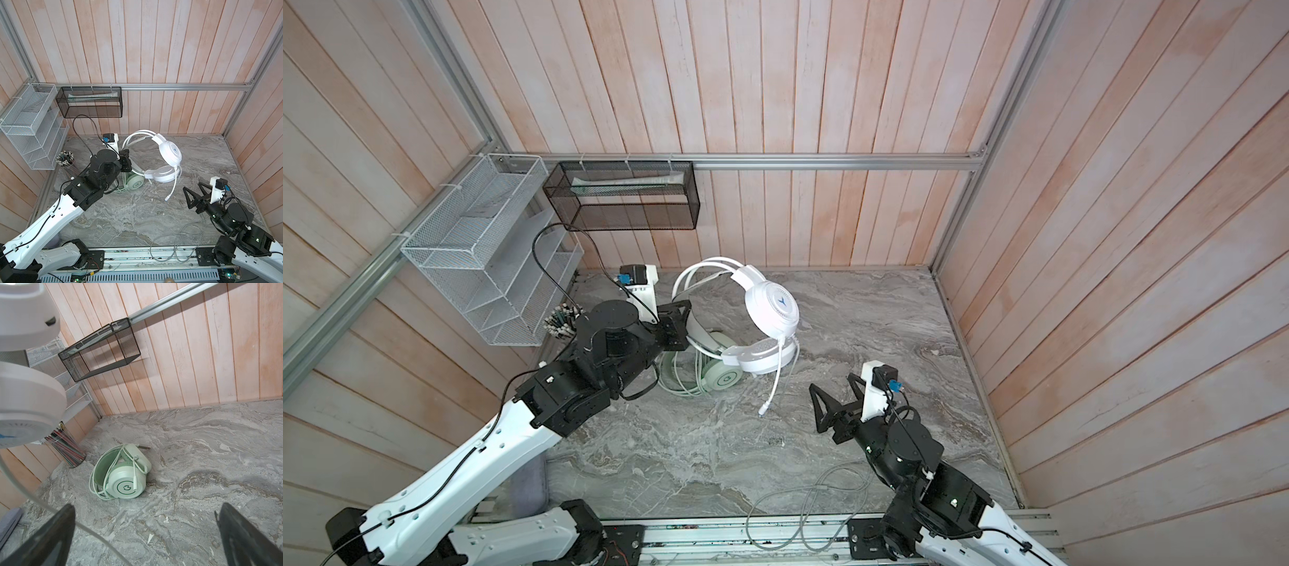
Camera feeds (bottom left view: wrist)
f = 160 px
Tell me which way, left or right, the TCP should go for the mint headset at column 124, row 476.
Left.

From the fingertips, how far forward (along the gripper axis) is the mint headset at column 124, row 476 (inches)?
8.9 inches.

